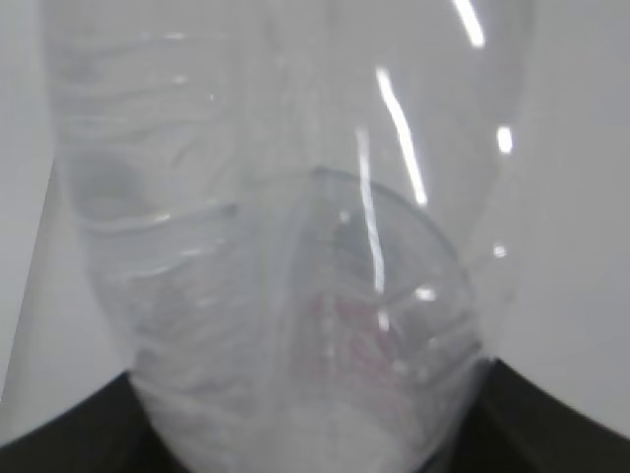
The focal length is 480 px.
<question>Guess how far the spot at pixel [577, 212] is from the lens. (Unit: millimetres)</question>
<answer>311</answer>
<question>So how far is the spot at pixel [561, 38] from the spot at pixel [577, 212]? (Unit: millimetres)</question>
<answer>117</answer>
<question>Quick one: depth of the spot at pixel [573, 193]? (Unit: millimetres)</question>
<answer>313</answer>
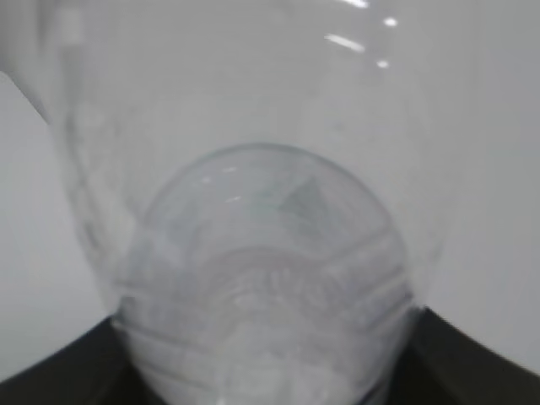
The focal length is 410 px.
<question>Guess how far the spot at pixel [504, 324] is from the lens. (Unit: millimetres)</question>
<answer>334</answer>
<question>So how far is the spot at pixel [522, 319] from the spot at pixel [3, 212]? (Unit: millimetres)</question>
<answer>541</answer>
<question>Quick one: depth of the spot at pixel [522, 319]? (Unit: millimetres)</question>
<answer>327</answer>
